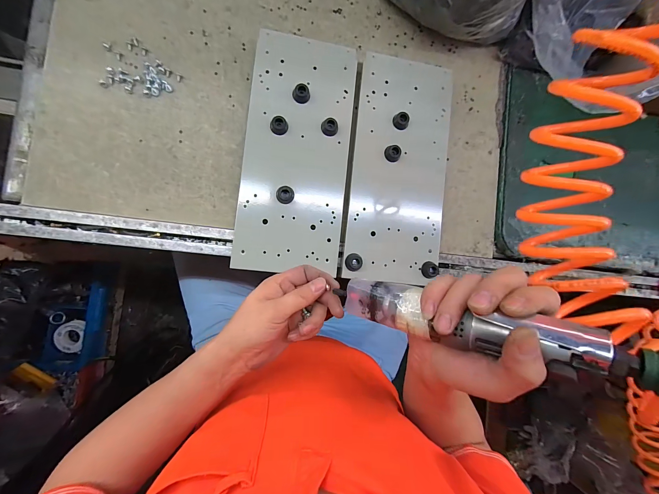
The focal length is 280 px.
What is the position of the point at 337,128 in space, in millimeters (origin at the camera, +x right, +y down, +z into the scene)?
(12, -174, 409)

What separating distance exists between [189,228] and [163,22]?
306mm

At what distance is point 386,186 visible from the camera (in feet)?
1.38

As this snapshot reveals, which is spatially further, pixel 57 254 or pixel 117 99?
pixel 57 254

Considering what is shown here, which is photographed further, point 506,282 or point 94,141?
point 94,141

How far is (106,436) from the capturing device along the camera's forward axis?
0.982ft

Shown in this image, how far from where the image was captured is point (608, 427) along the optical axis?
2.717 feet

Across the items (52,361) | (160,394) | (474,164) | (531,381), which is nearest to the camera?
(531,381)

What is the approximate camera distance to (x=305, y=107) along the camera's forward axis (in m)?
0.41

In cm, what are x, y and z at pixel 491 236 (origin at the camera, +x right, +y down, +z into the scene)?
(27.6, -1.8, 47.5)

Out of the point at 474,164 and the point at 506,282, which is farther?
the point at 474,164

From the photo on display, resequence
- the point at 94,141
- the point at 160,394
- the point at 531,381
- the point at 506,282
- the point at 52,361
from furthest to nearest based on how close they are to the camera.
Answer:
1. the point at 52,361
2. the point at 94,141
3. the point at 160,394
4. the point at 506,282
5. the point at 531,381

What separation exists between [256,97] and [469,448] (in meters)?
0.53

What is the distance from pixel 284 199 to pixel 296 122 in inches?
4.63

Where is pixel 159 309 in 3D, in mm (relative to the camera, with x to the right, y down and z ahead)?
(-633, 233, 1037)

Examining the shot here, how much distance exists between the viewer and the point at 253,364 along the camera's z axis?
0.31 metres

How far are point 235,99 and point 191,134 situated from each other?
0.277 ft

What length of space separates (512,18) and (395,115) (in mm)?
248

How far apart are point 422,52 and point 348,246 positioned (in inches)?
14.02

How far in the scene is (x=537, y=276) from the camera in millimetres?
258

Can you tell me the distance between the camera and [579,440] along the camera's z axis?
2.909 ft

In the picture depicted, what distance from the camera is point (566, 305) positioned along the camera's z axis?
24.7cm

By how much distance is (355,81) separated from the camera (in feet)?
1.38
